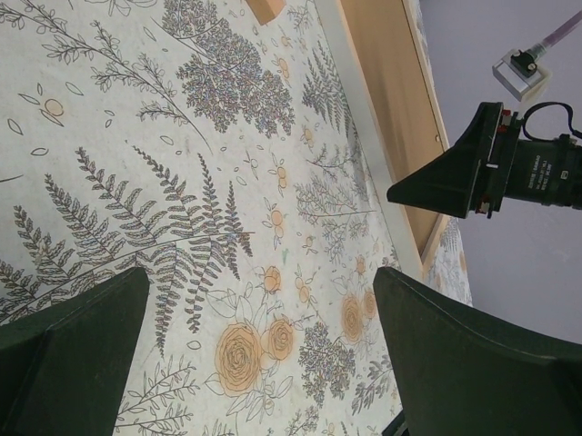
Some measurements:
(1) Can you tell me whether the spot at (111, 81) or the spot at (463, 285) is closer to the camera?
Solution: spot at (111, 81)
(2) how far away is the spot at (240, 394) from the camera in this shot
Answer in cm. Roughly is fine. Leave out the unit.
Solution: 22
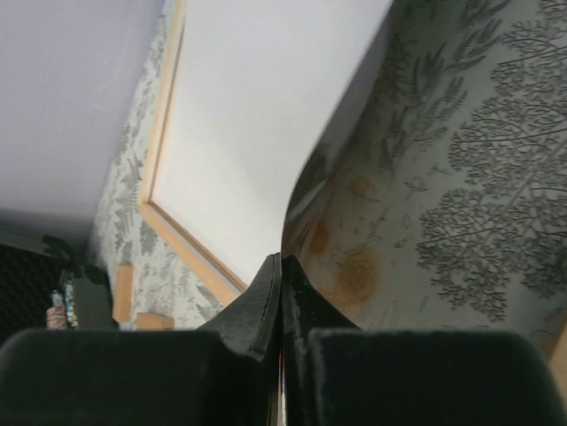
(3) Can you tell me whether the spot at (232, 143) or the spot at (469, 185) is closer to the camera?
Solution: spot at (469, 185)
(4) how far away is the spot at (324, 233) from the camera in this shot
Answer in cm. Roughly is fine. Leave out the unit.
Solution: 24
